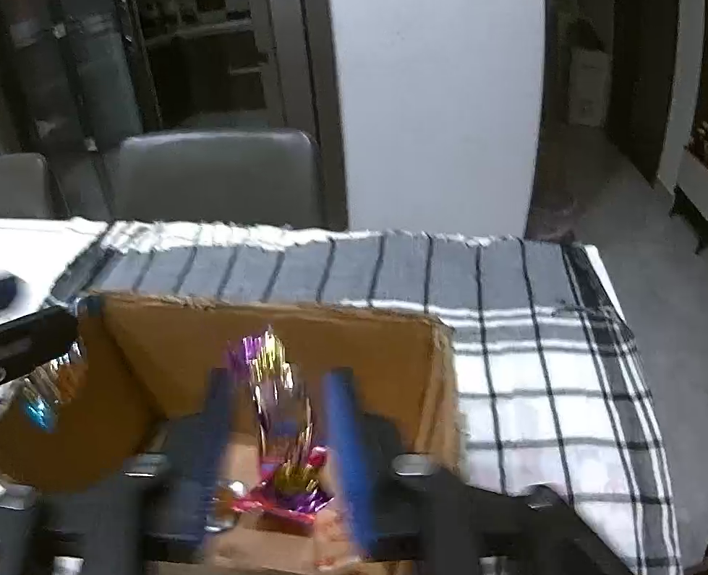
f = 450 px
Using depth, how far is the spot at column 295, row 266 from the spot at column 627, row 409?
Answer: ~40.3 cm
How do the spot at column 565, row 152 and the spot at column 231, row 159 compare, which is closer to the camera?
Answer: the spot at column 231, row 159
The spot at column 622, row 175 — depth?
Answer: ~229.6 cm
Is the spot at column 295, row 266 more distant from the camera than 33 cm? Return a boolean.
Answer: true
